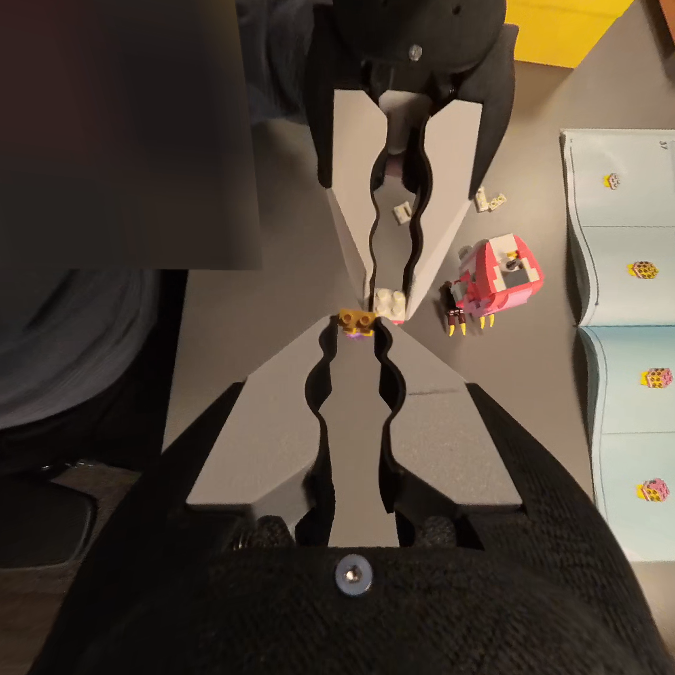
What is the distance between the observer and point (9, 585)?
0.886 metres

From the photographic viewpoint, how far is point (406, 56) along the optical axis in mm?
141

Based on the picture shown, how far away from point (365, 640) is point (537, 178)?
37.1 cm

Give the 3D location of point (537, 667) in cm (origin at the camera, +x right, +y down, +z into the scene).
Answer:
(2.6, 4.2, 3.8)

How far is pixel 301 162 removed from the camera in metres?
0.314

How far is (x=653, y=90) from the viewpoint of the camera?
30.9 centimetres

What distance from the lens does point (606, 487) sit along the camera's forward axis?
25.2cm

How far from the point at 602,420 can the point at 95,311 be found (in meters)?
0.445

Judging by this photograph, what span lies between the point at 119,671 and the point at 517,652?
0.051 m

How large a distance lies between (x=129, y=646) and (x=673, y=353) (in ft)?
1.224

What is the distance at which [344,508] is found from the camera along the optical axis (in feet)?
0.859

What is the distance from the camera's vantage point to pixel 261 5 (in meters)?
0.204

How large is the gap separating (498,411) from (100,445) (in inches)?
17.53

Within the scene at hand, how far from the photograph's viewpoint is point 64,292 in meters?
0.275

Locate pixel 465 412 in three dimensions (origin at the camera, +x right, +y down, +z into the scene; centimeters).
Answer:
(3.4, 2.0, 8.2)

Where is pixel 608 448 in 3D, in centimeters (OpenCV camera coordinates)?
(23.0, 9.5, 25.6)

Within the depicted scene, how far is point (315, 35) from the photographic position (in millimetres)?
147
